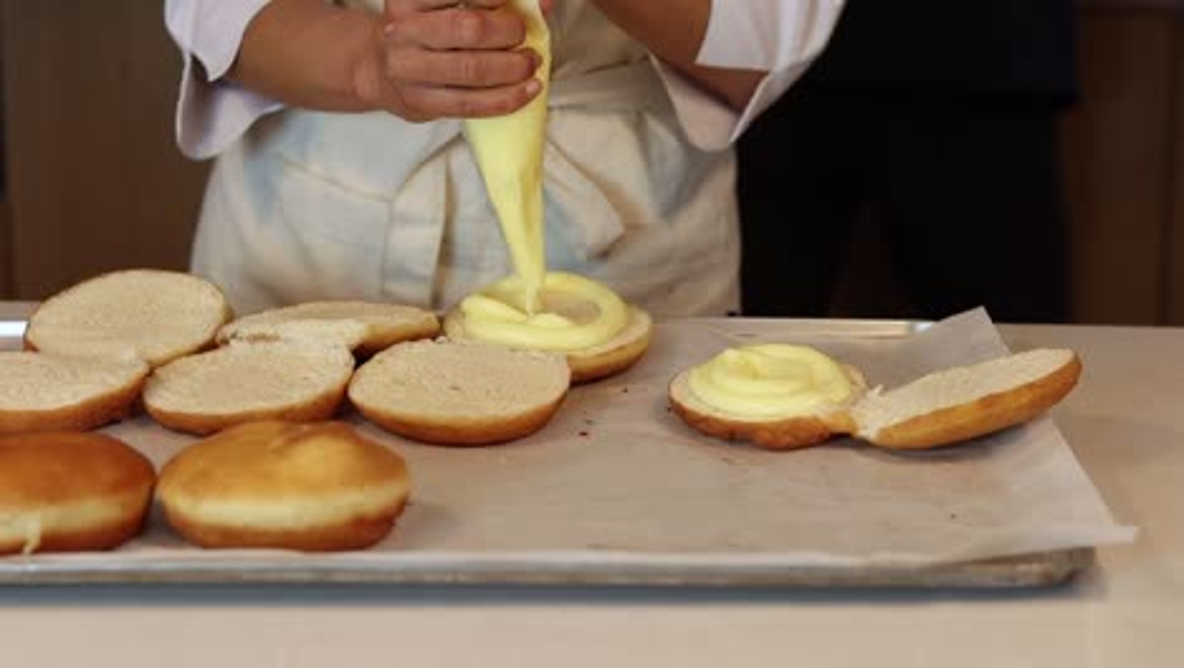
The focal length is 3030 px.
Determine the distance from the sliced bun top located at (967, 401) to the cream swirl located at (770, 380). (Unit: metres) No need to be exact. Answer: 0.1 metres.
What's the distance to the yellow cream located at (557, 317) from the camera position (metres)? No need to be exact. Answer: 1.5 metres.
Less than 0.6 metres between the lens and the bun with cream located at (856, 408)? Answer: No.
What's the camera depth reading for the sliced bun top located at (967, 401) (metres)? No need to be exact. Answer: 1.4 metres.
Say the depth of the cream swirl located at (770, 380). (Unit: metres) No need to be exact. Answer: 1.4 metres.
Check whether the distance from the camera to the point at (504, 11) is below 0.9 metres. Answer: No.
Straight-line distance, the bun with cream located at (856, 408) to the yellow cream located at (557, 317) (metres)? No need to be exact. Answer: 0.2 metres.
